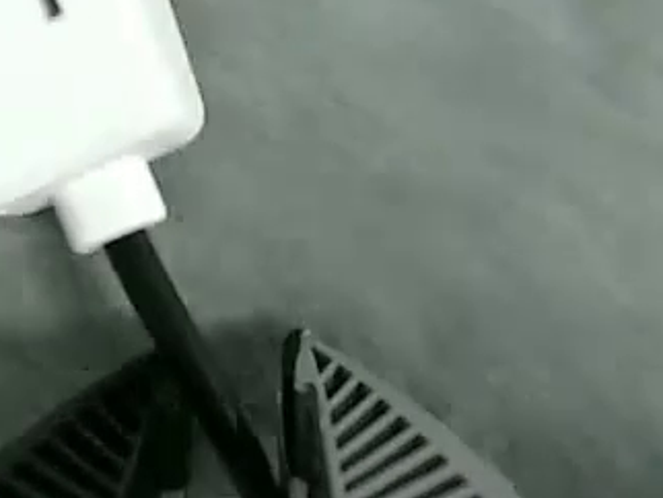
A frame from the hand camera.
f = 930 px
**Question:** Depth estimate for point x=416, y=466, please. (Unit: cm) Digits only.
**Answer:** 10.1

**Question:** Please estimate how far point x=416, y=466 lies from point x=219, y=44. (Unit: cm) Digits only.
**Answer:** 5.7

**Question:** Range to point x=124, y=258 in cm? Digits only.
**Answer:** 11.1

